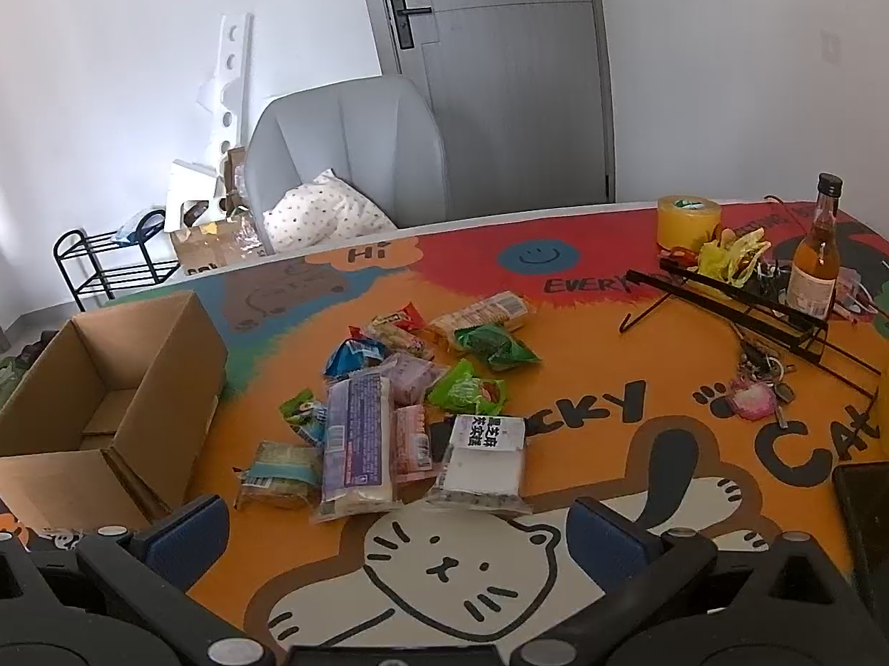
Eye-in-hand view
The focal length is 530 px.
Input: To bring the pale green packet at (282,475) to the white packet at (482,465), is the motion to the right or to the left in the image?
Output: Right.
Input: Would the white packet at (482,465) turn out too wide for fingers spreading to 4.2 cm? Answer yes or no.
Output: Yes.
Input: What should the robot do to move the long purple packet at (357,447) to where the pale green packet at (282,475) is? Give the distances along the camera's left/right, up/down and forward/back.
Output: 5.5 cm left, 2.3 cm down, 0.7 cm forward.
